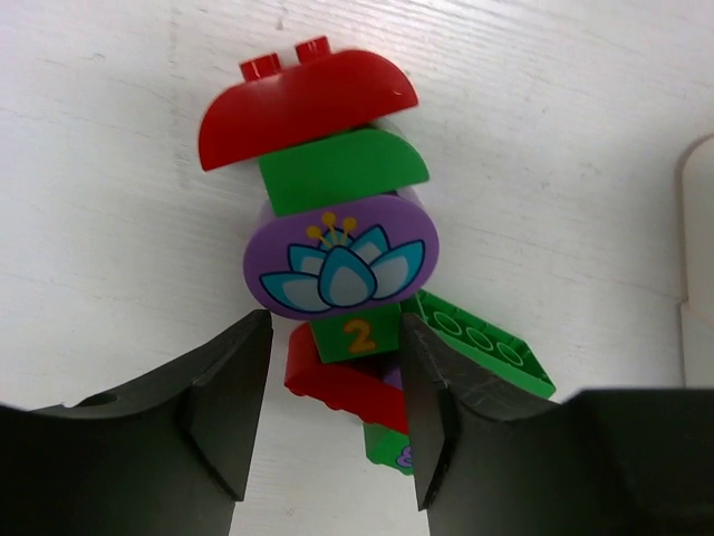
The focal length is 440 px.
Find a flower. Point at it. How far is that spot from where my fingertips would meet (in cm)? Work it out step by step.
Where the fingertips would meet: pixel (332, 321), depth: about 14.9 cm
Flower: pixel (343, 273), depth: about 14.1 cm
Forward = object depth - fingertip depth = 14.1 - 14.9 = -0.8 cm
Right of the fingertips: about 0.4 cm
Down from the fingertips: about -1.6 cm
Straight-line distance = sqrt(forward^2 + right^2 + down^2) = sqrt((-0.8)^2 + 0.4^2 + (-1.6)^2) = 1.8 cm
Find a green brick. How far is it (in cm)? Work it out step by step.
Pixel: (353, 164)
Edges: (266, 185), (415, 150)
Apparent span = sqrt((415 - 266)^2 + (185 - 150)^2) = 153 px
Actual span: about 4.4 cm
Depth = focal length * actual span / apparent span = 440 * 4.4 / 153 = 12.7 cm
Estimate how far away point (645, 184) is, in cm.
16.6
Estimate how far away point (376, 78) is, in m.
0.116
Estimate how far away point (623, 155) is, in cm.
16.0
